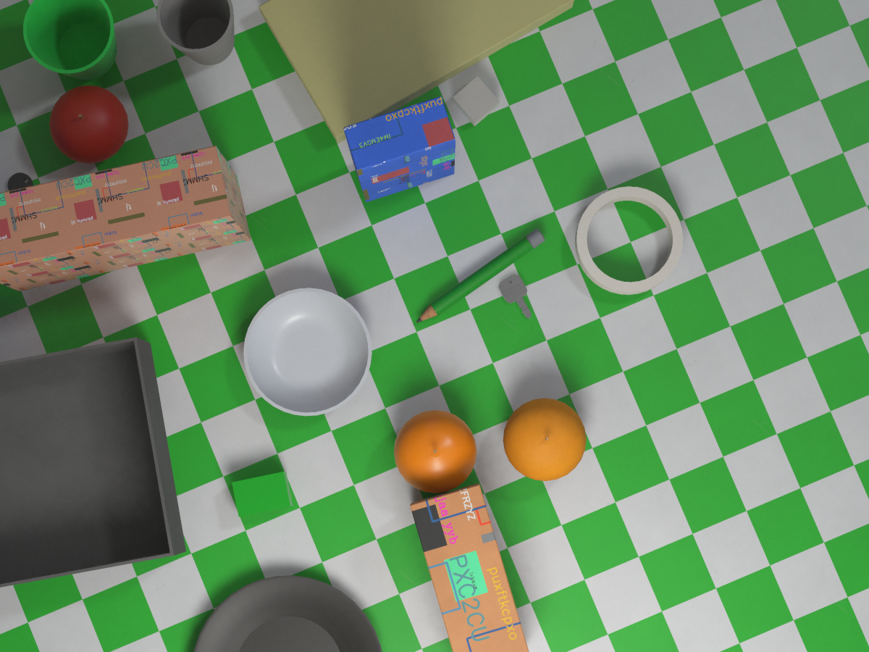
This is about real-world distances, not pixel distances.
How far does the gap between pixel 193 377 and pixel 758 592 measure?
21.10 inches

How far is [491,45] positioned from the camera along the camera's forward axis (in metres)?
1.659

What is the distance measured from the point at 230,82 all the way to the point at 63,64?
151mm

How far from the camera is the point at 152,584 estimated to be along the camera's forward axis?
1.655 m

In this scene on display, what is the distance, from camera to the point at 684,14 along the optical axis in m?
1.691

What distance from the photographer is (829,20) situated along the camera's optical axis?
5.545 feet

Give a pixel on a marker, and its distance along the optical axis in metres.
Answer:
(483, 274), 1.661 metres

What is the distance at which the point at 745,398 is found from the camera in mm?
1665

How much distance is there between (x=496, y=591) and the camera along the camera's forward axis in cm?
156.4

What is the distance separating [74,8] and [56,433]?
377 mm

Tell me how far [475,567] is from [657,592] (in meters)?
0.188

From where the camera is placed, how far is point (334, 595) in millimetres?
1635

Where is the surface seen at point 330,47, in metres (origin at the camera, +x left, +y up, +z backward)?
(0.092, 0.247, -1.660)

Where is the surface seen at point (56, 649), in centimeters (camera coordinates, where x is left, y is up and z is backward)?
(33.3, -28.5, -165.1)

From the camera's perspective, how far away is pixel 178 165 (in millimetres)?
1520
